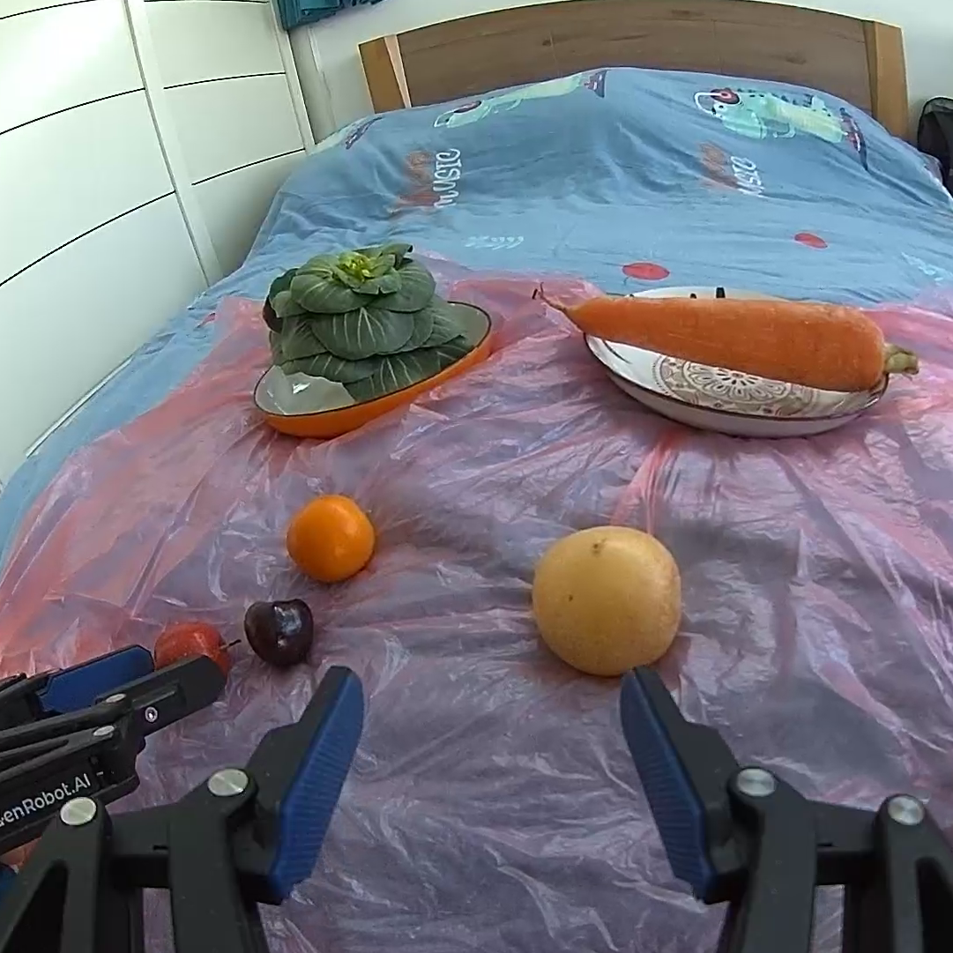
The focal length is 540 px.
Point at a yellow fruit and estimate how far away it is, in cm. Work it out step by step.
Location: (606, 598)
Opposite edges: (606, 526), (606, 675)
Size in pixels = 675 - 526 = 149 px
Physical size ≈ 4.8 cm
Depth = focal length × physical size / size in pixels = 540 × 4.8 / 149 = 17.4 cm
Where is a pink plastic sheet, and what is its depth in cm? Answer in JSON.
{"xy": [495, 924], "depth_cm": 11.9}
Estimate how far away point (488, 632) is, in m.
0.19
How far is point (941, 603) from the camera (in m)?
0.14
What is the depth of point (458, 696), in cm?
17.4
